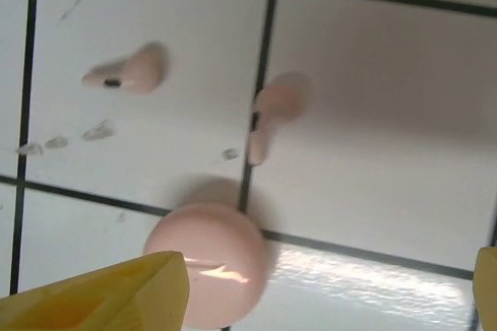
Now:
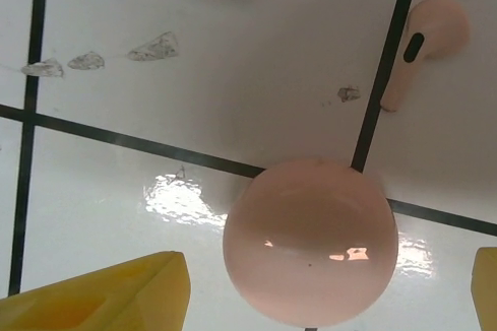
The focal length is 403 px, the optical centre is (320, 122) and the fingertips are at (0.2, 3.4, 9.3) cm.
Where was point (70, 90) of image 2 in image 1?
[47, 163]
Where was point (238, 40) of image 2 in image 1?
[151, 121]
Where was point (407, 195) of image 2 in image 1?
[275, 226]
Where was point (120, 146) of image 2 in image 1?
[81, 200]
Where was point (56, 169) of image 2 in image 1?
[39, 220]
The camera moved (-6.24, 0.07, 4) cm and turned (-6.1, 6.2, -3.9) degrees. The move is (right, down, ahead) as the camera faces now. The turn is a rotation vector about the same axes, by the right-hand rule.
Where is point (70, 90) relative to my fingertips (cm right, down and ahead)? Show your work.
Match in image 1: (47, 163)
Lens distortion: small
Corrected for the turn = (47, 163) rotated by (6.1, -6.2, 3.9) degrees = (-22, 100)
Shift in x = -22 − 70 = -92 px
Pixels from centre = -22 − 320 = -342 px
Depth = (focal length × move right − pixels from centre × move ahead) ÷ shift = (403 × (-6.24) − (-342) × 4) ÷ (-92) = (-2514.72 − (-1368)) ÷ (-92) = -1146.72 ÷ (-92) = 12.5 cm
Right of the camera = (x − centre x) × depth ÷ focal length = (70 − 320) × 12.5 ÷ 403 = -7.8 cm
Down from the camera = (y − centre y) × depth ÷ focal length = (90 − 122) × 12.5 ÷ 403 = -1.0 cm
From the fingertips = (right, down, depth) − fingertips = (-7.8, -1.0, 12.5) − (0.2, 3.4, 9.3) = (-8.0, -4.4, 3.2) cm
Would the fingertips close on that exact spot? no
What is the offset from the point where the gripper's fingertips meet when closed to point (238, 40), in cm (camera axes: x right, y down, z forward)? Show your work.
Match in image 1: (151, 121)
Lens distortion: small
Corrected for the turn = (151, 121) rotated by (6.1, -6.2, 3.9) degrees = (97, 63)
Shift in x = 97 − 238 = -141 px
Pixels from centre = 97 − 320 = -223 px
Depth = (focal length × move right − pixels from centre × move ahead) ÷ shift = (403 × (-6.24) − (-223) × 4) ÷ (-141) = (-2514.72 − (-892)) ÷ (-141) = -1622.72 ÷ (-141) = 11.5 cm
Right of the camera = (x − centre x) × depth ÷ focal length = (238 − 320) × 11.5 ÷ 403 = -2.3 cm
Down from the camera = (y − centre y) × depth ÷ focal length = (40 − 122) × 11.5 ÷ 403 = -2.3 cm
From the fingertips = (right, down, depth) − fingertips = (-2.3, -2.3, 11.5) − (0.2, 3.4, 9.3) = (-2.5, -5.7, 2.2) cm
Would the fingertips close on that exact spot? no
